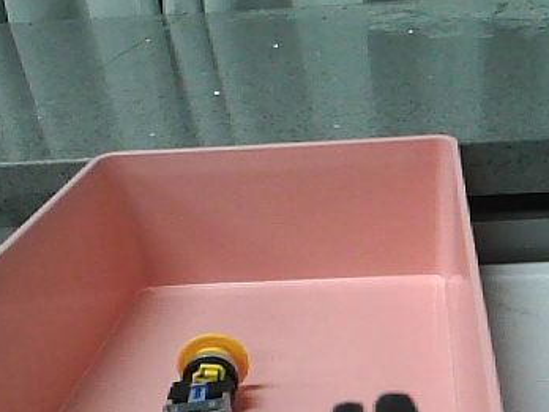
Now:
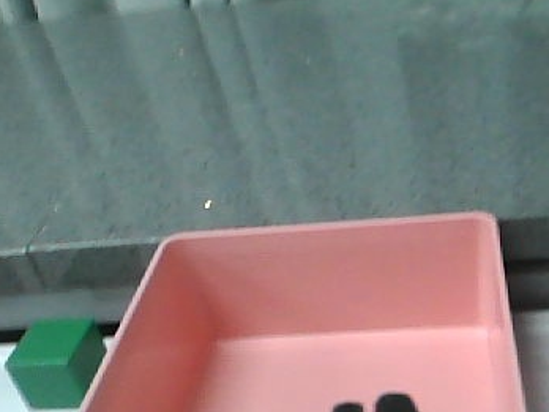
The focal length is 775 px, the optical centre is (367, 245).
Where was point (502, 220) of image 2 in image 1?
[464, 143]
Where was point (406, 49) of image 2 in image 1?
[375, 38]
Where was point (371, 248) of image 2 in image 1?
[322, 170]
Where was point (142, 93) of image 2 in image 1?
[100, 66]
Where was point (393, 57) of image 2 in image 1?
[362, 43]
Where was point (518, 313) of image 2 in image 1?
[483, 264]
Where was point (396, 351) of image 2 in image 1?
[347, 291]
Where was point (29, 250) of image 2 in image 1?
out of view
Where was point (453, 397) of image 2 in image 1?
[406, 328]
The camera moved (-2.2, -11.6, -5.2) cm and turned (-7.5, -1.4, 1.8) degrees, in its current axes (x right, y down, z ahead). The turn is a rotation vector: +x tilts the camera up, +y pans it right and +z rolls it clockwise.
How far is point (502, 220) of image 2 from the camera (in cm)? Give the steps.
Same point in image 1: (464, 143)
Lens distortion: small
Without the rotation = (464, 143) rotated by (7.5, 1.4, -1.8) degrees = (481, 33)
Disparity in y = 33 − 220 = -187 px
Pixels from centre = 33 − 245 = -212 px
Depth = (focal length × move down − pixels from centre × move ahead) ÷ disparity = (775 × (-11.6) − (-212) × (-5.2)) ÷ (-187) = (-8990 − 1102.4) ÷ (-187) = -10092.4 ÷ (-187) = 54.0 cm
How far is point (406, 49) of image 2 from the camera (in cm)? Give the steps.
Same point in image 1: (375, 38)
Lens distortion: small
Without the rotation = (375, 38) rotated by (7.5, 1.4, -1.8) degrees = (386, -76)
Disparity in y = -76 − 49 = -125 px
Pixels from centre = -76 − 245 = -321 px
Depth = (focal length × move down − pixels from centre × move ahead) ÷ disparity = (775 × (-11.6) − (-321) × (-5.2)) ÷ (-125) = (-8990 − 1669.2) ÷ (-125) = -10659.2 ÷ (-125) = 85.3 cm
